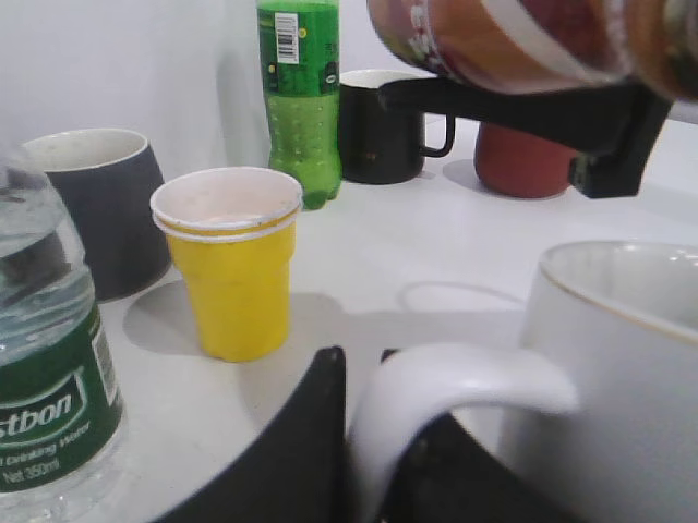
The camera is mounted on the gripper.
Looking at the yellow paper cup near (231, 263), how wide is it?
Roughly 0.056 metres.
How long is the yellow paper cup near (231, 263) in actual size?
0.101 metres.
